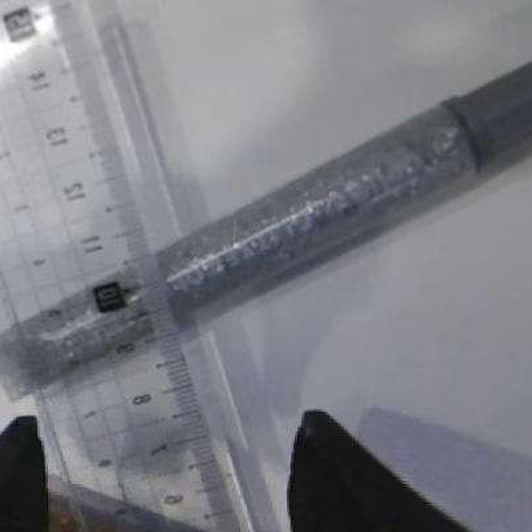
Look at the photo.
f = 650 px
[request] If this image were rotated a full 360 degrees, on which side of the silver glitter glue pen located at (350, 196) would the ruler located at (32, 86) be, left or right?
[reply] left
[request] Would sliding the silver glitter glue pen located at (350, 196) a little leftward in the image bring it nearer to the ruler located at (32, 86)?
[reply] yes
